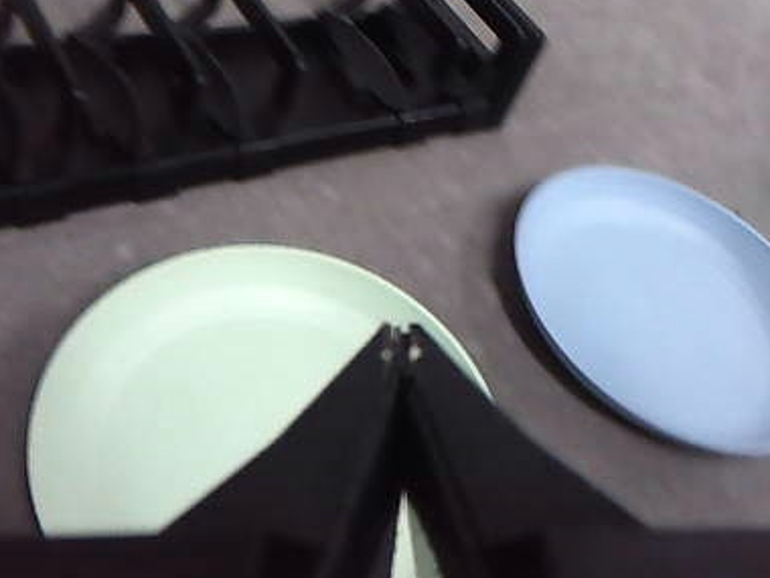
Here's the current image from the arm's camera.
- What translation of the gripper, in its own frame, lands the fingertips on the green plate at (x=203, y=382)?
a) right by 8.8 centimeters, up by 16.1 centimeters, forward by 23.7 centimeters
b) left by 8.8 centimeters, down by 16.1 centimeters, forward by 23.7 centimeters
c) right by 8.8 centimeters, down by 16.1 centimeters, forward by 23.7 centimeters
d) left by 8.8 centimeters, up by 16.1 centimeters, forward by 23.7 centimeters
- b
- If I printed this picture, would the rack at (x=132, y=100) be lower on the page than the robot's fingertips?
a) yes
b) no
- b
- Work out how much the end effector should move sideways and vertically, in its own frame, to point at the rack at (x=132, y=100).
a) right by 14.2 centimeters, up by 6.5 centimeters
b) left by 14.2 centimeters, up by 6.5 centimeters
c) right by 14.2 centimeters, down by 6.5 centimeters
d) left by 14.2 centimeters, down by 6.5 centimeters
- d
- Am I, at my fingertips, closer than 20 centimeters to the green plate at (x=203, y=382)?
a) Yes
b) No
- b
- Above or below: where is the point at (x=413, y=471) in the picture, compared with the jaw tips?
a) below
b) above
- a
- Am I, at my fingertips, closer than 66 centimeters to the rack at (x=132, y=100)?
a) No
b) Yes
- b
